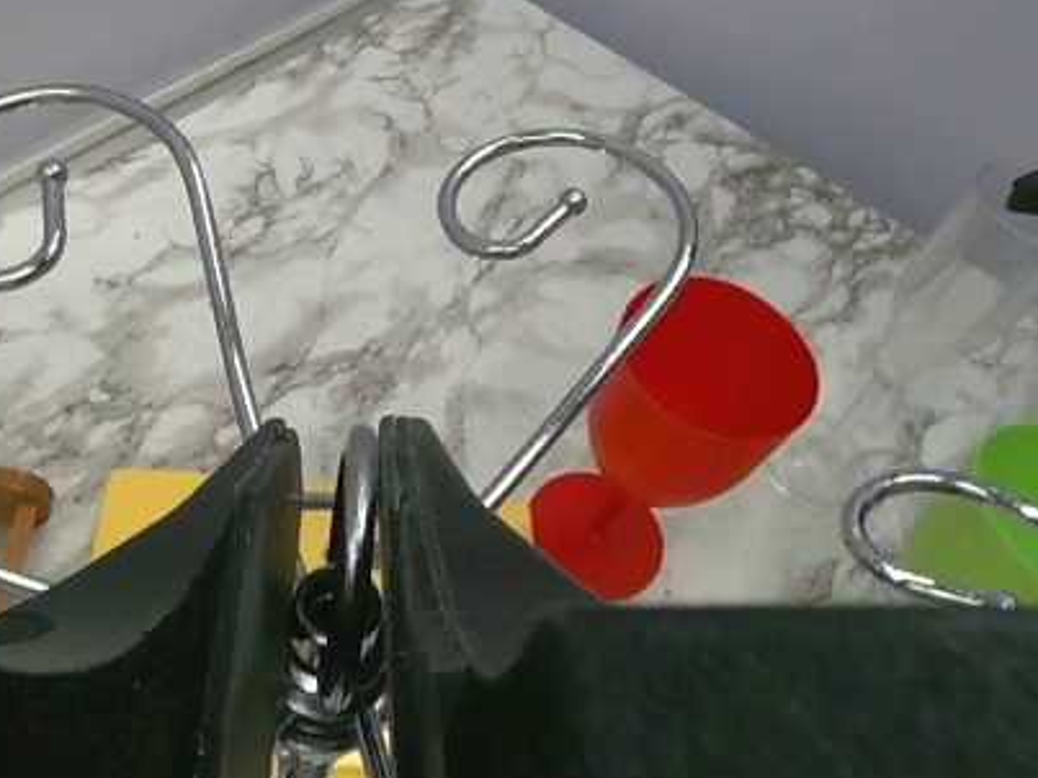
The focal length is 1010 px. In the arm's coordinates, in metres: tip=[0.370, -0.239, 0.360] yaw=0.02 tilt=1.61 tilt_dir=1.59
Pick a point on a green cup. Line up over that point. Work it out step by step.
Green cup: at (964, 544)
Spot straight below the gripper: below the picture
Error right in the picture ≈ 0.263 m
Error up in the picture ≈ 0.109 m
Picture right, in the arm's axes = (cos(yaw), sin(yaw)) = (cos(0.02), sin(0.02)) = (1.000, 0.020)
Picture up, in the arm's axes = (-sin(yaw), cos(yaw)) = (-0.020, 1.000)
Move = error right × picture right + error up × picture up = 0.263 × (1.000, 0.020) + 0.109 × (-0.020, 1.000) = (0.261, 0.114) m
Target = tip + move = (0.370, -0.239) + (0.261, 0.114) = (0.631, -0.125) m
Length of the move = √(0.261² + 0.114²) = 0.285 m
Already lined up (within 0.02 m)? 0.285 ≥ 0.02, so no
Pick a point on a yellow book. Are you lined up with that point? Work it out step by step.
Yellow book: at (140, 495)
Spot straight below the gripper: below the picture
Error right in the picture ≈ -0.073 m
Error up in the picture ≈ 0.184 m
Picture right, in the arm's axes = (cos(yaw), sin(yaw)) = (cos(0.02), sin(0.02)) = (1.000, 0.020)
Picture up, in the arm's axes = (-sin(yaw), cos(yaw)) = (-0.020, 1.000)
Move = error right × picture right + error up × picture up = -0.073 × (1.000, 0.020) + 0.184 × (-0.020, 1.000) = (-0.077, 0.183) m
Target = tip + move = (0.370, -0.239) + (-0.077, 0.183) = (0.293, -0.056) m
Length of the move = √((-0.077)² + 0.183²) = 0.199 m
Lined up (within 0.02 m)? 0.199 ≥ 0.02, so no
